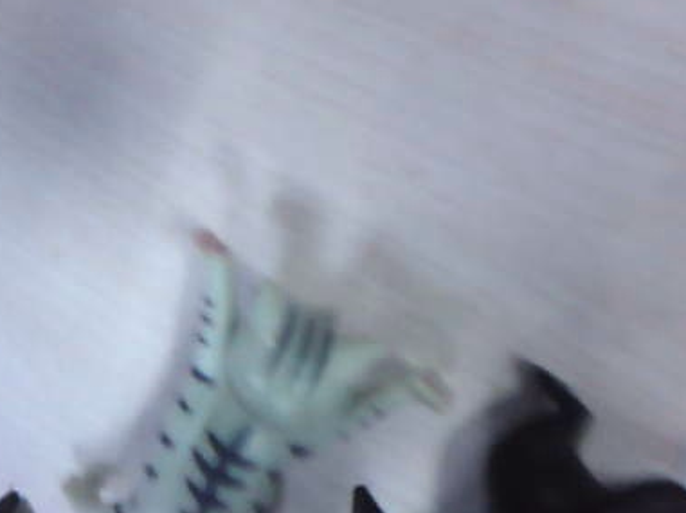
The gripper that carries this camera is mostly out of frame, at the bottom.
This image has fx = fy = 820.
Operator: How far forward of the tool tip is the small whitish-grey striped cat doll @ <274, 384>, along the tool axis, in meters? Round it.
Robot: Around 0.03 meters.
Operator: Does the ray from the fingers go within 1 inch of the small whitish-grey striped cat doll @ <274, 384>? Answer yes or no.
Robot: Yes.
